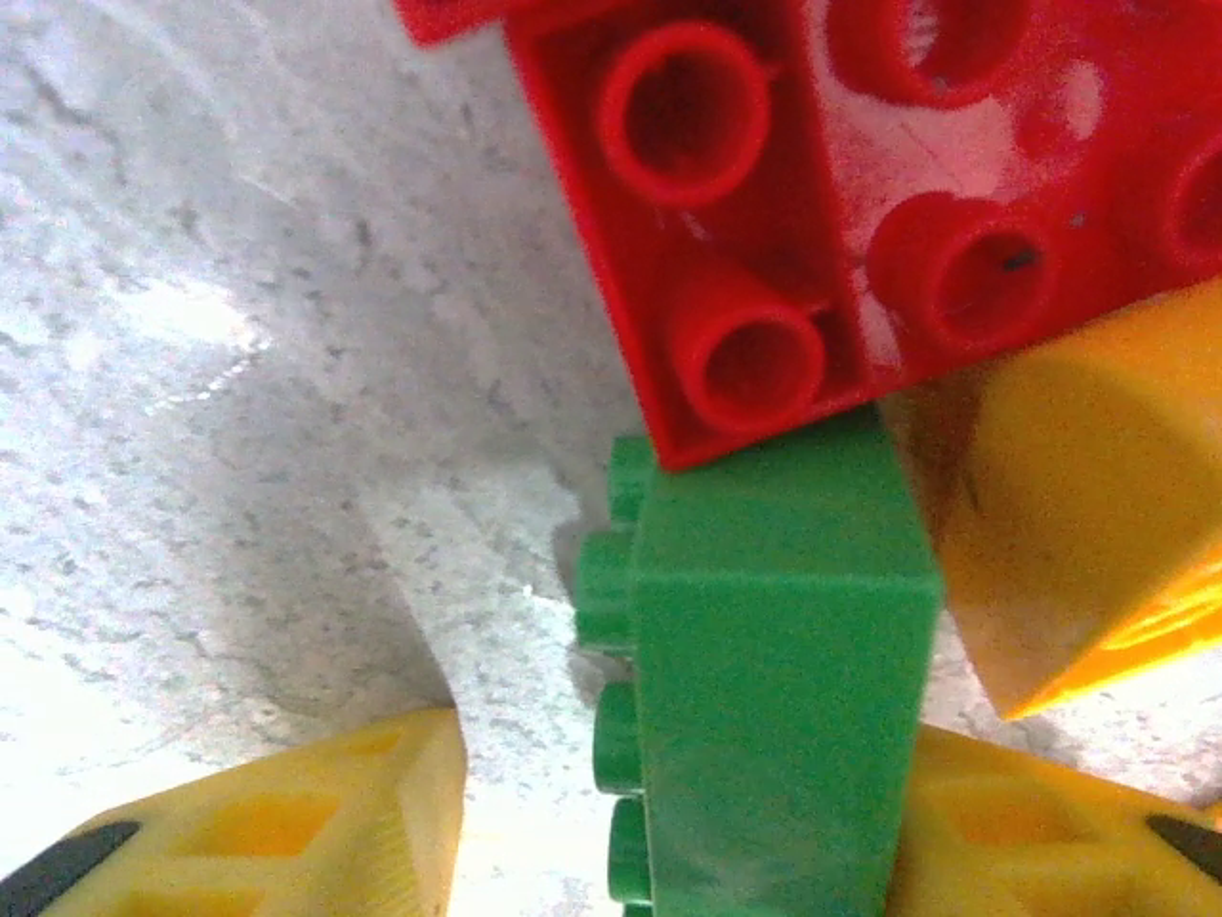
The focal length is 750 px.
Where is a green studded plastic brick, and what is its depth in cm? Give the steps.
Pixel: (766, 583)
Edge pixels: (632, 662), (927, 662)
Span in the image = 927 - 632 = 295 px
Real span ≈ 1.9 cm
Depth = focal length · real span / span in the image = 750 · 1.9 / 295 = 4.8 cm
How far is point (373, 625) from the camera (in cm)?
8.3
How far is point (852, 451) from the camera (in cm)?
5.7
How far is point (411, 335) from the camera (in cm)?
6.8
